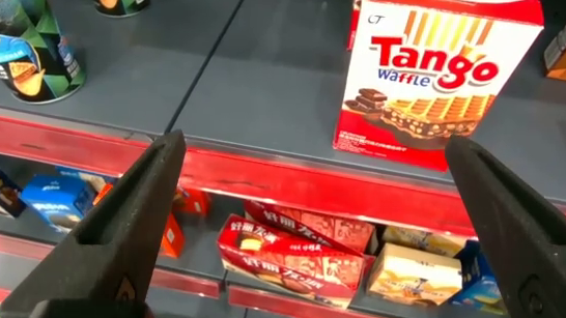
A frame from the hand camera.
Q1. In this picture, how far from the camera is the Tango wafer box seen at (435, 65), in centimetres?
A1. 21.2

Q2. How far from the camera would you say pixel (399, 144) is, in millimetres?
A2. 277

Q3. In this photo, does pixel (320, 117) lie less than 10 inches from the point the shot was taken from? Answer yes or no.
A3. No.

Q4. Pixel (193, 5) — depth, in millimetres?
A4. 449

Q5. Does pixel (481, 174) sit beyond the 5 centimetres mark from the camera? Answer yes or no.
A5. Yes.

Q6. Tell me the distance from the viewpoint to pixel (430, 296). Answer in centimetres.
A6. 57.1

